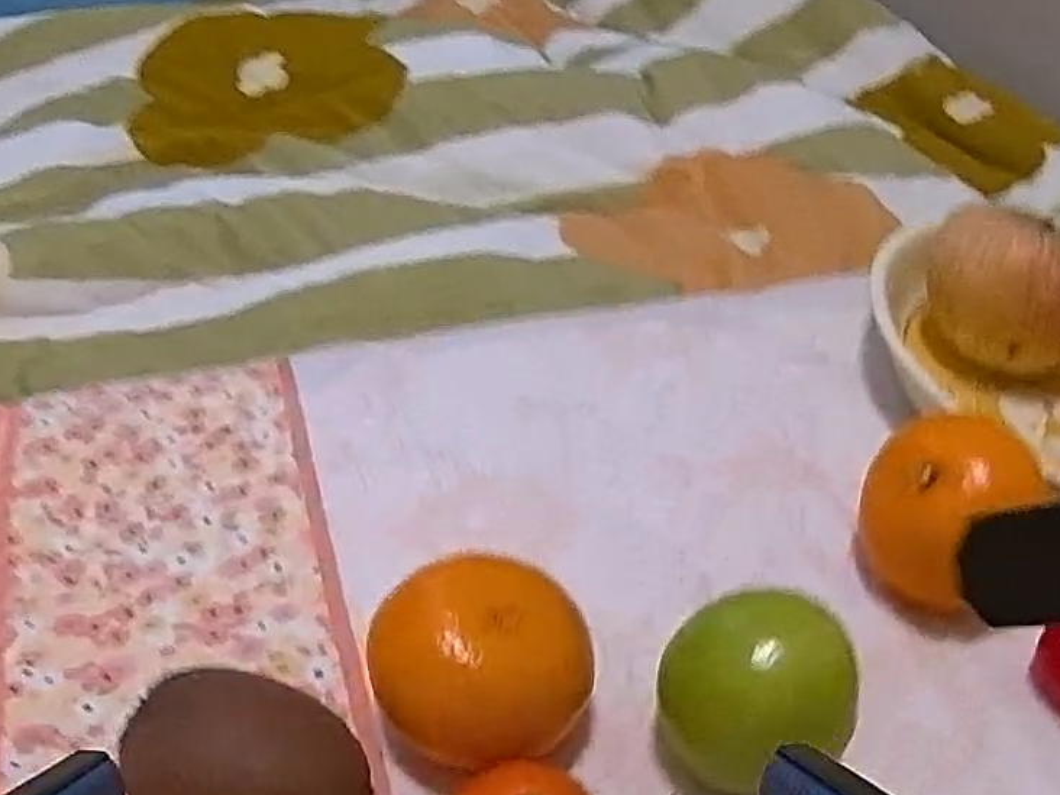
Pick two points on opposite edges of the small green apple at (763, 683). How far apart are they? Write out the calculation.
True span ≈ 5.3 cm
Edge pixels: (662, 735), (849, 640)
Span in pixels = sqrt((849 - 662)^2 + (735 - 640)^2) = 210 px
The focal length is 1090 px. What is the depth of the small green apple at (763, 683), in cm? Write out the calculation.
Distance = focal length * true span / span in pixels = 1090 * 5.3 / 210 = 27.5 cm
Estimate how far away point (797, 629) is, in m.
0.257
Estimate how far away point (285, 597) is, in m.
0.330
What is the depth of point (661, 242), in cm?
79.5
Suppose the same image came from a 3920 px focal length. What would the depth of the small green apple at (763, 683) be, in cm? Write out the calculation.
Distance = focal length * true span / span in pixels = 3920 * 5.3 / 210 = 98.9 cm
